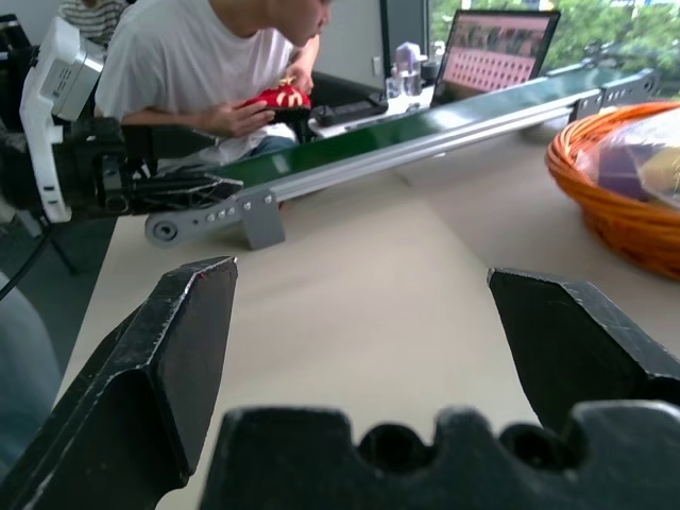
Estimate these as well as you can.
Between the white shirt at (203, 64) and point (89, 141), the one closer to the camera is point (89, 141).
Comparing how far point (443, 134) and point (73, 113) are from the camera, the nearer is point (73, 113).
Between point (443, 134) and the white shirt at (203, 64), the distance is 591 mm.
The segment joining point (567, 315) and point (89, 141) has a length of 300 mm.
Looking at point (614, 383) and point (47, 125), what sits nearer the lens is point (614, 383).
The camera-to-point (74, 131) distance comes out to 278 mm.
